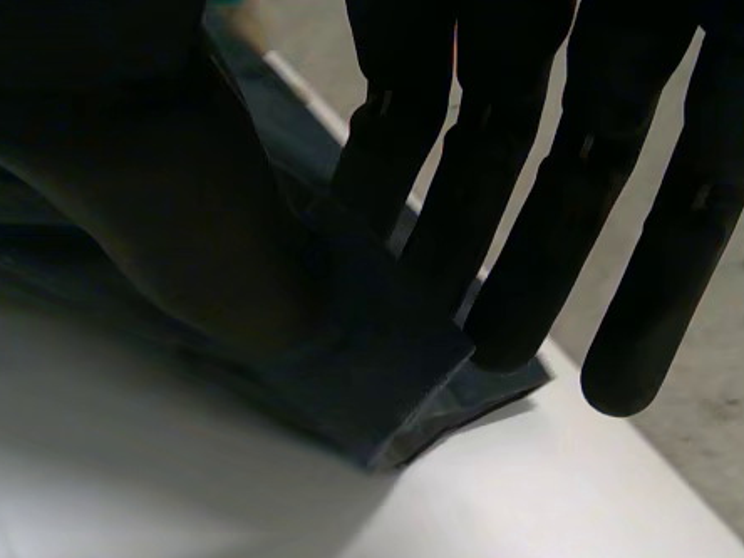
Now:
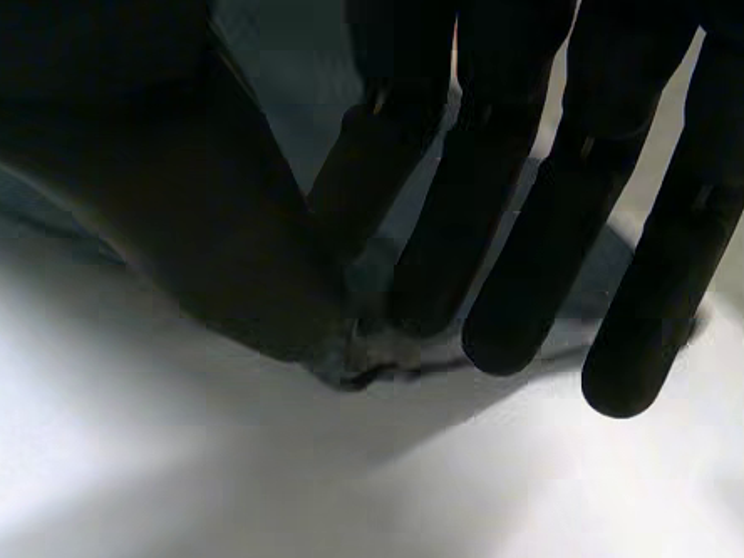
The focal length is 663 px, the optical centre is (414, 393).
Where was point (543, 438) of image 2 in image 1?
out of view
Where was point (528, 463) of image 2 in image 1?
out of view
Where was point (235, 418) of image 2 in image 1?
out of view
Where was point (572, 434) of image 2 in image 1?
out of view
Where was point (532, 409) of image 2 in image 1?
out of view
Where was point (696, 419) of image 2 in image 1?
out of view
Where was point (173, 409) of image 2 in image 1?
out of view
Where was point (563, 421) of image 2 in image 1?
out of view
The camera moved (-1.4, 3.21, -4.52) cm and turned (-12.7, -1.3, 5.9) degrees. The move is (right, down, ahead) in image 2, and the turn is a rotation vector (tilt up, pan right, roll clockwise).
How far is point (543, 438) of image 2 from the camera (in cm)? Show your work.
Match in image 1: out of view, so can't triangulate
Depth by eye ≈ 29.5 cm
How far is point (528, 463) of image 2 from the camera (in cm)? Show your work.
Match in image 1: out of view, so can't triangulate
Depth by eye ≈ 27.7 cm
